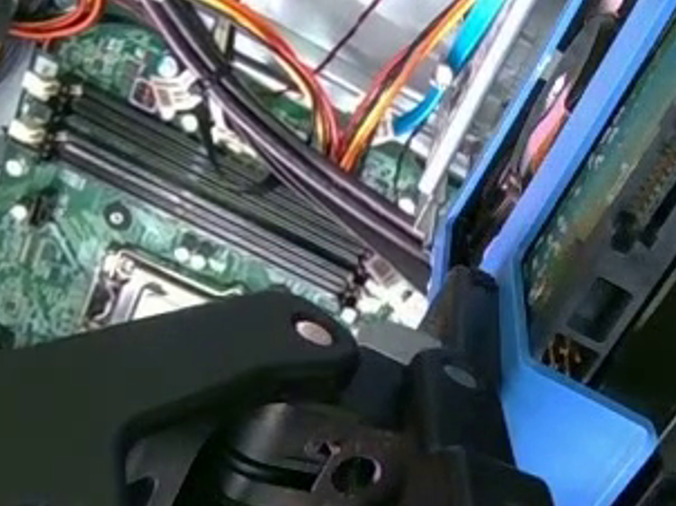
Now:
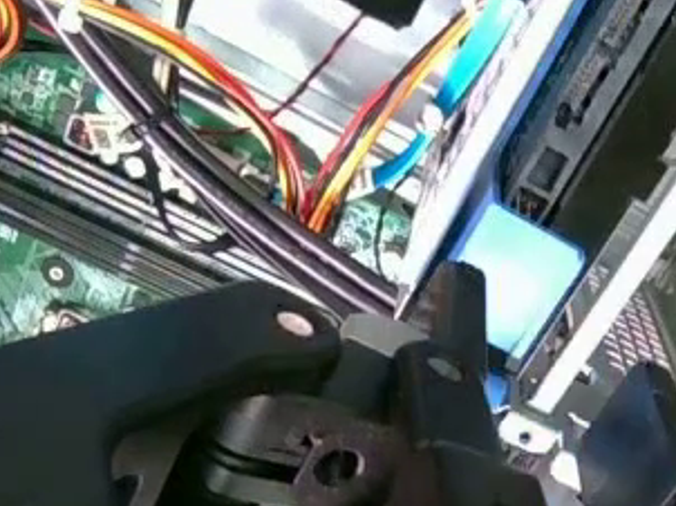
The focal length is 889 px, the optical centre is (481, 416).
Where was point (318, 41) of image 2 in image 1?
[345, 17]
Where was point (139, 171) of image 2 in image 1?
[193, 126]
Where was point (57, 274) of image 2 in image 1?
[117, 218]
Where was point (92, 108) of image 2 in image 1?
[155, 72]
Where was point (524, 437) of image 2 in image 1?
hidden
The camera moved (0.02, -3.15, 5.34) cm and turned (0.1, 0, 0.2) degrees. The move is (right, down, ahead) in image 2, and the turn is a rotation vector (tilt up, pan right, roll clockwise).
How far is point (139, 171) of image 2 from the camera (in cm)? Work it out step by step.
Same point in image 1: (193, 126)
Lens distortion: small
Corrected for the turn = (193, 126) rotated by (-0.1, 0, -0.2) degrees = (192, 129)
Shift in x = 192 - 139 = 53 px
Pixels from centre = 192 - 481 = -289 px
Depth = (focal length * move right - pixels from centre * move ahead) / shift = (889 * 0.02 - (-289) * 5.34) / 53 = (17.78 - (-1543.26)) / 53 = 1561.04 / 53 = 29.5 cm
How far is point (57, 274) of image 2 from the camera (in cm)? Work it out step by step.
Same point in image 1: (117, 218)
Lens distortion: small
Corrected for the turn = (117, 218) rotated by (-0.1, 0, -0.2) degrees = (116, 221)
Shift in x = 116 - 57 = 59 px
Pixels from centre = 116 - 481 = -365 px
Depth = (focal length * move right - pixels from centre * move ahead) / shift = (889 * 0.02 - (-365) * 5.34) / 59 = (17.78 - (-1949.1)) / 59 = 1966.88 / 59 = 33.3 cm
